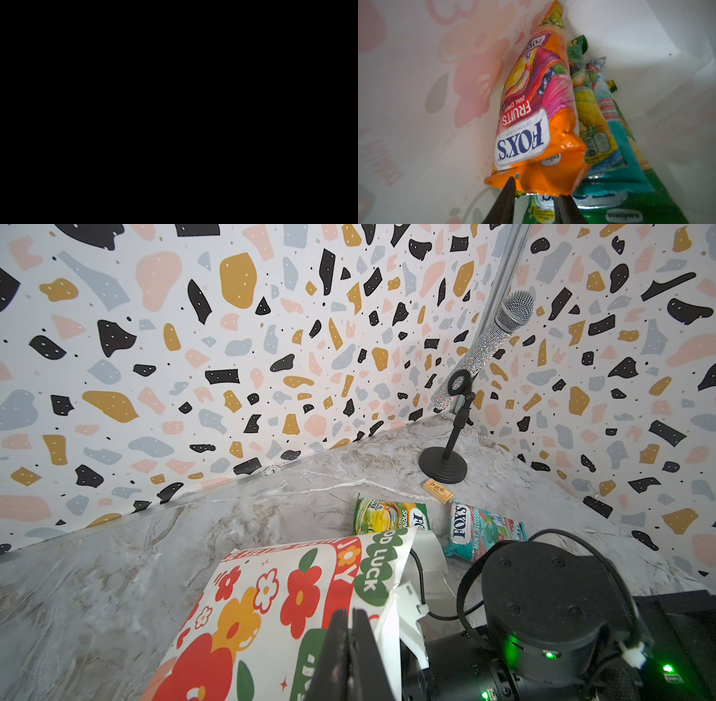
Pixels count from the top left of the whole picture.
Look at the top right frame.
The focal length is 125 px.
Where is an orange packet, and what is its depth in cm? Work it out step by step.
Location: (532, 108)
Edges: (533, 193), (565, 35)
Size in the image = sqrt((565 - 533)^2 + (193 - 35)^2) = 161 px
Physical size: about 12.9 cm
Depth = focal length * physical size / size in the image = 125 * 12.9 / 161 = 10.0 cm
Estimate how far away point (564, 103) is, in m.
0.08
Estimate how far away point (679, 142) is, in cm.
11.9
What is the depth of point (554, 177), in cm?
7.7
